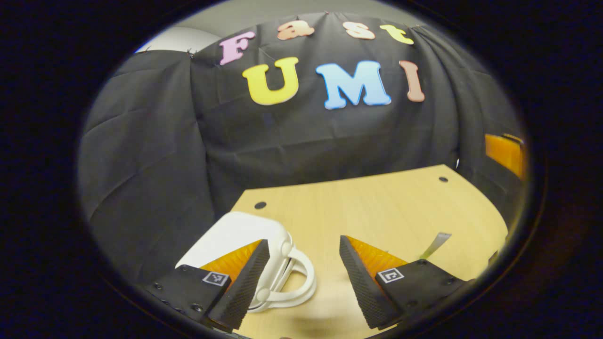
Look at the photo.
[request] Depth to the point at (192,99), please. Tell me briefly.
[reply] Its depth is about 91.3 centimetres.
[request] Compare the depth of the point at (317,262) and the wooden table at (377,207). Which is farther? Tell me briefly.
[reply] That would be the wooden table at (377,207).
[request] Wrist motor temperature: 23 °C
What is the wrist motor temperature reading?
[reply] The wrist motor temperature is 23 °C.
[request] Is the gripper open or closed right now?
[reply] The gripper is open, with a clear gap between its fingers.
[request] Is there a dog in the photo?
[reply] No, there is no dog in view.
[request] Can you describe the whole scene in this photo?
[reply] A fisheye view shows a light wooden table in front of a black curtain with colourful letters on it. A white object with a looped handle is at the left of the table. Two dark gripper fingers with orange parts reach in from the bottom of the view.
